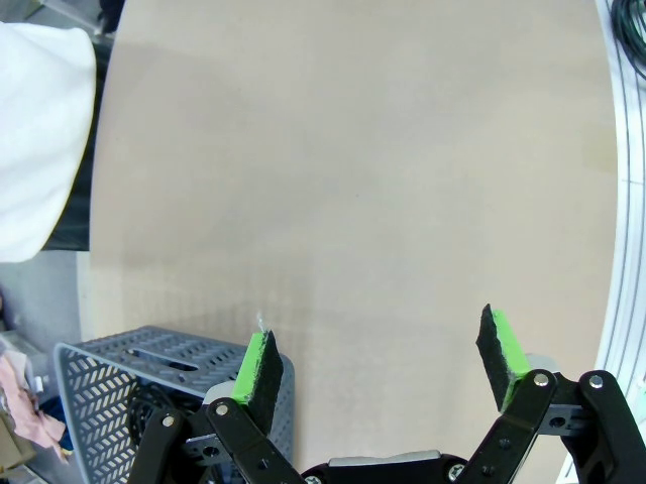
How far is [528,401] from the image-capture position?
0.078 m

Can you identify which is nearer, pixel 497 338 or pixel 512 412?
pixel 512 412

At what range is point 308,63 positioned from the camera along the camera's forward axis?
32.9 centimetres

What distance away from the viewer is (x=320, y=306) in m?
0.341

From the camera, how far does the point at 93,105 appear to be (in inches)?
15.45

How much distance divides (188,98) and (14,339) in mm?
2476

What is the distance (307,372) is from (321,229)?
14.2cm

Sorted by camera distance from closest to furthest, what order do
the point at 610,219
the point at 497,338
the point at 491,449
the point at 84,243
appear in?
1. the point at 491,449
2. the point at 497,338
3. the point at 610,219
4. the point at 84,243

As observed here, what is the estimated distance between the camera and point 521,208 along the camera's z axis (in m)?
0.292

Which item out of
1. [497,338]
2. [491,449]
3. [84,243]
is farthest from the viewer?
[84,243]

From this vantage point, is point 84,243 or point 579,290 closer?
point 579,290

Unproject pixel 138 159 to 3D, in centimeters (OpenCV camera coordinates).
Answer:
(-21.8, -10.3, 38.5)

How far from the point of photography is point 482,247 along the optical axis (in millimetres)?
303

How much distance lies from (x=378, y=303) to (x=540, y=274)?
0.502 feet

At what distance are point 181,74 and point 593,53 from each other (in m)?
0.447

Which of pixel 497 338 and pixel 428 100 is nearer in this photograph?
pixel 497 338

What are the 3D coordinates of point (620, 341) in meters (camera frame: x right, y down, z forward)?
(0.296, 0.094, 0.272)

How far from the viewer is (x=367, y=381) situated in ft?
1.098

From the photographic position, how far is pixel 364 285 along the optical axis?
1.083 ft

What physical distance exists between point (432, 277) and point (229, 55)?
1.011ft

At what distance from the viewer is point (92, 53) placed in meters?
0.379

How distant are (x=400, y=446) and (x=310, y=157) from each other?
300 mm

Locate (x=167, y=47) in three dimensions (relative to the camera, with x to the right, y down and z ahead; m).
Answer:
(-0.190, -0.242, 0.369)
